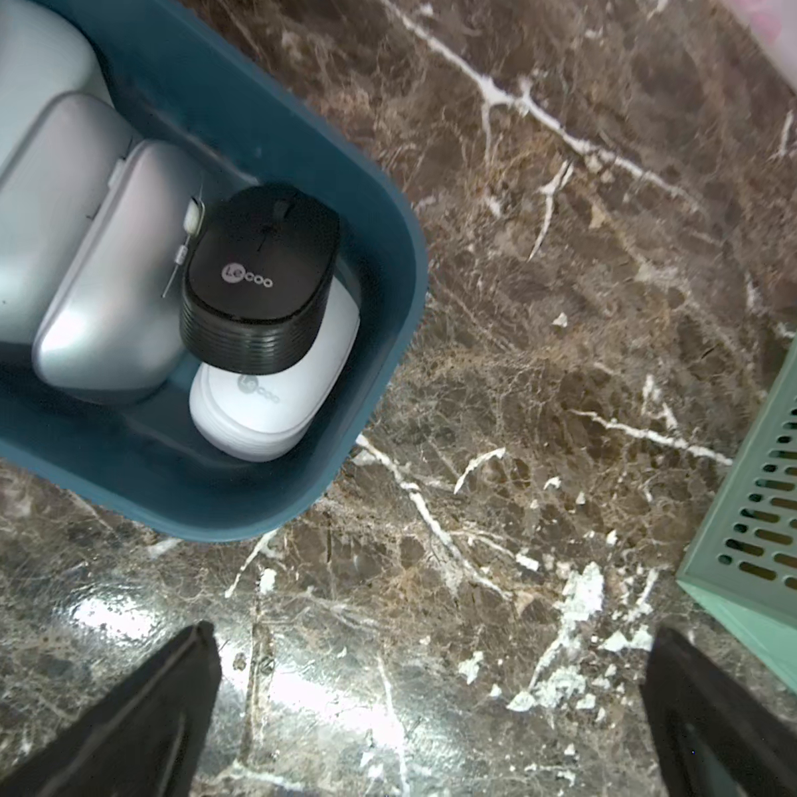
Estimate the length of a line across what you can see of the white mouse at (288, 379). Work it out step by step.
Actual size: about 8.8 cm
Opposite edges: (203, 436), (356, 334)
Apparent size = sqrt((356 - 203)^2 + (436 - 334)^2) = 184 px
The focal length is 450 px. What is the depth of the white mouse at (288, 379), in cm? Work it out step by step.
Distance from the camera = focal length * actual size / apparent size = 450 * 8.8 / 184 = 21.5 cm
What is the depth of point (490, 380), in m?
0.284
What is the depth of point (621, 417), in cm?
31.7
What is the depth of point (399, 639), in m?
0.262
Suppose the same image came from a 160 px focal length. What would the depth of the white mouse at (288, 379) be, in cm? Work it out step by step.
Distance from the camera = focal length * actual size / apparent size = 160 * 8.8 / 184 = 7.7 cm
